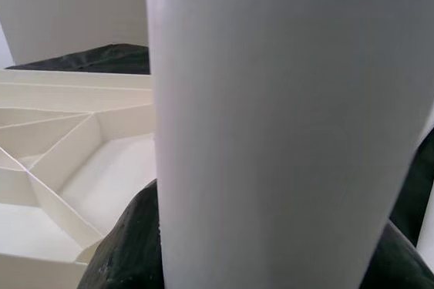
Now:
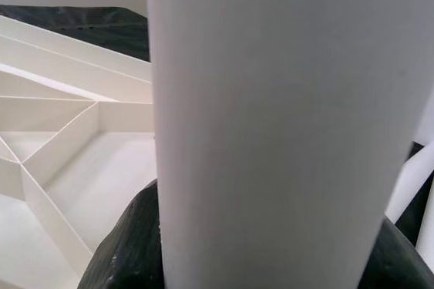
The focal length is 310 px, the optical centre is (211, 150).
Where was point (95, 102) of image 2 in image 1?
[91, 114]
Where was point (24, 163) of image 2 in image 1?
[30, 170]
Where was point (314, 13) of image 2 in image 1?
out of view
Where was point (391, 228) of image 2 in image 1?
on the gripper
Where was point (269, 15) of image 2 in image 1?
out of view
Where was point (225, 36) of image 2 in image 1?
out of view
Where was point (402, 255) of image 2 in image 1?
on the gripper
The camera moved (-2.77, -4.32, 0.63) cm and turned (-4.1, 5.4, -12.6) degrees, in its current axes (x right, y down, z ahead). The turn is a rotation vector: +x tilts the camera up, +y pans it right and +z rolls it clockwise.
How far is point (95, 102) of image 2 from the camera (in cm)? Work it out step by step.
Match in image 1: (91, 114)
Lens distortion: small
Without the rotation = (91, 114) rotated by (4.1, -5.4, 12.6) degrees = (68, 59)
Parallax in y = 59 - 102 = -43 px
Pixels from centre = 59 - 150 = -91 px
Depth = (focal length * move down - pixels from centre * move ahead) / parallax = (310 * (-4.32) - (-91) * 0.63) / (-43) = (-1339.2 - (-57.33)) / (-43) = -1281.87 / (-43) = 29.8 cm
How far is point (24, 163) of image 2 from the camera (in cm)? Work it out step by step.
Match in image 1: (30, 170)
Lens distortion: small
Without the rotation = (30, 170) rotated by (4.1, -5.4, 12.6) degrees = (-9, 103)
Parallax in y = 103 - 163 = -60 px
Pixels from centre = 103 - 150 = -47 px
Depth = (focal length * move down - pixels from centre * move ahead) / parallax = (310 * (-4.32) - (-47) * 0.63) / (-60) = (-1339.2 - (-29.61)) / (-60) = -1309.59 / (-60) = 21.8 cm
